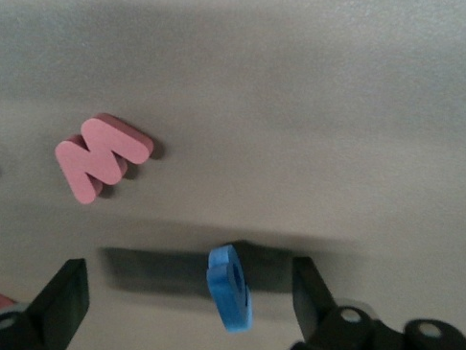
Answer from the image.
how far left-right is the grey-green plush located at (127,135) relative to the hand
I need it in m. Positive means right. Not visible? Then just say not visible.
not visible
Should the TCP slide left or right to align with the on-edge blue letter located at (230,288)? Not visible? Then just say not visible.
right
